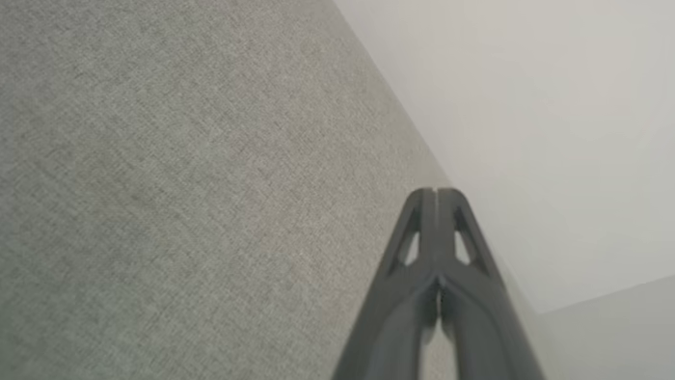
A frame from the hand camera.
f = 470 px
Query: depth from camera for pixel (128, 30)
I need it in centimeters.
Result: 22.2 cm
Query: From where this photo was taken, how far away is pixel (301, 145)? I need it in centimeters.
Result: 28.4 cm
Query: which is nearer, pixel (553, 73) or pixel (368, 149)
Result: pixel (368, 149)
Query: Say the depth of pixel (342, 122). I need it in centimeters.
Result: 33.3 cm
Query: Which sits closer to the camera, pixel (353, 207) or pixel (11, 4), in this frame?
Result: pixel (11, 4)
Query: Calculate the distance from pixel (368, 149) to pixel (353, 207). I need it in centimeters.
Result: 6.2 cm
